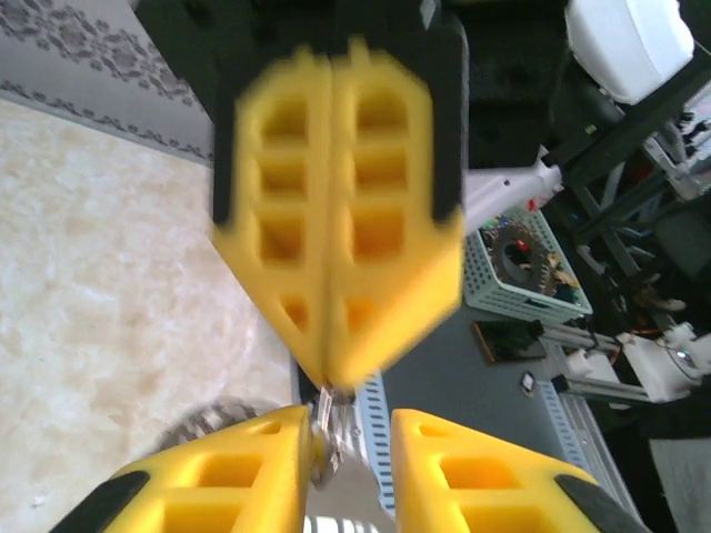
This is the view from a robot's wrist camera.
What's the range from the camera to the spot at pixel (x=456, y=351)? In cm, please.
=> 68.3 cm
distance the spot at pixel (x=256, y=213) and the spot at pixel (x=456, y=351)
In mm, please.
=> 638 mm
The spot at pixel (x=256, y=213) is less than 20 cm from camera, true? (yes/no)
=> yes
